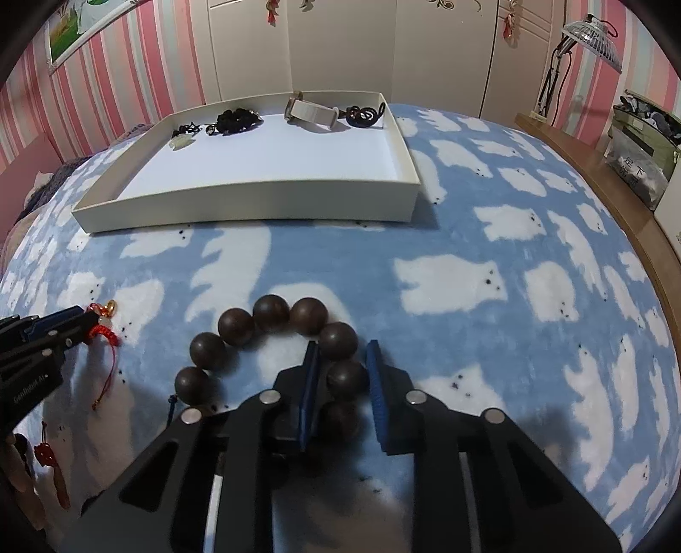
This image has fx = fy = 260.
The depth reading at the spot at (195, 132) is twenty-nine centimetres.
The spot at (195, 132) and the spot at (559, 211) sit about forty-seven centimetres from each other.
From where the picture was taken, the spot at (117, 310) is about thirteen centimetres away.
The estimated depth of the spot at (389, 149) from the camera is twenty-four centimetres.
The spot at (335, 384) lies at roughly ten centimetres from the camera.
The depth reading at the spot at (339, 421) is ten centimetres.
